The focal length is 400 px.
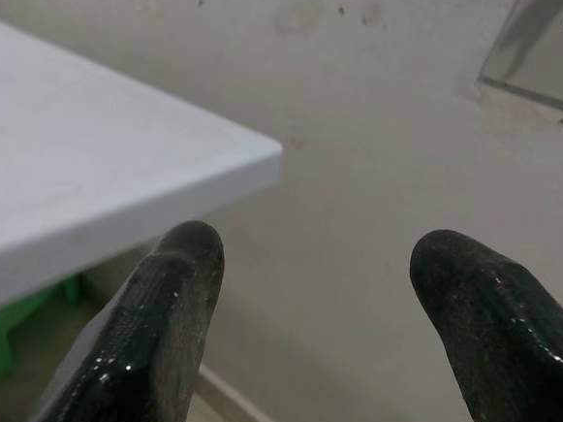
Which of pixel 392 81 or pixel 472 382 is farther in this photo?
pixel 392 81

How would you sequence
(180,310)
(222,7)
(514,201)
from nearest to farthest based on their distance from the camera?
(180,310) → (514,201) → (222,7)

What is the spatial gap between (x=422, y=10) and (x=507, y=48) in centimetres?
10.7

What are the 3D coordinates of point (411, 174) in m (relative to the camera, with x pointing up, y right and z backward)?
(0.049, 0.172, -0.519)

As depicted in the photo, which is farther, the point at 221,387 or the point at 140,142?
the point at 221,387

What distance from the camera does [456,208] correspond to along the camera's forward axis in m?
0.498

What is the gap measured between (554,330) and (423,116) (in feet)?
1.541

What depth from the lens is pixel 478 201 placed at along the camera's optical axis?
48.1 cm

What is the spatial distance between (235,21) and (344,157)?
27.0 centimetres

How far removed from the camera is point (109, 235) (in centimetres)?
33.6

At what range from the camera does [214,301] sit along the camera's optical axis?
0.099 meters

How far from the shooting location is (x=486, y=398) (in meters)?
0.070

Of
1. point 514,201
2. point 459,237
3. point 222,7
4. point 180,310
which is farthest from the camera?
point 222,7

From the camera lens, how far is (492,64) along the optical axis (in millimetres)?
429

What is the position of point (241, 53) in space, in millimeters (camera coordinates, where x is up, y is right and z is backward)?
(245, -62, -617)

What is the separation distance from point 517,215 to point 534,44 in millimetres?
190

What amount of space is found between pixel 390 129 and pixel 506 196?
0.533 ft

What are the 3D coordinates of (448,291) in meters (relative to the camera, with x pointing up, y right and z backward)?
(-0.017, 0.036, -0.084)

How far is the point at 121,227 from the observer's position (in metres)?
0.345

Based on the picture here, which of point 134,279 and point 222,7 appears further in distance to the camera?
point 222,7

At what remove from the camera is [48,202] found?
298 mm

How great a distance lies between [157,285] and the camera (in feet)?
0.225

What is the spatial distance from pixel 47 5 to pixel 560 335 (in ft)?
3.556
